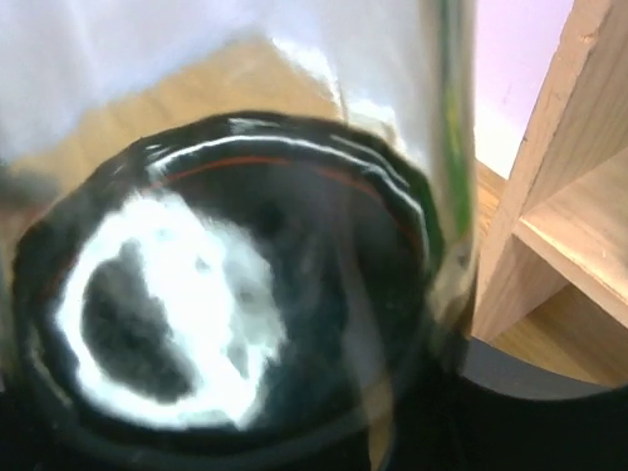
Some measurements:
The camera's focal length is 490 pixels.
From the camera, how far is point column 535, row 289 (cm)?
approx. 42.8 cm

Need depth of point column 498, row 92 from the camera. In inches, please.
approx. 22.8 in

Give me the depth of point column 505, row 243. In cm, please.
approx. 29.7 cm

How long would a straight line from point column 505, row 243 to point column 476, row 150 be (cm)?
approx. 34.6 cm

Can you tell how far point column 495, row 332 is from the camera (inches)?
approx. 17.7 in

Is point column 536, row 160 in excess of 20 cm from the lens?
yes

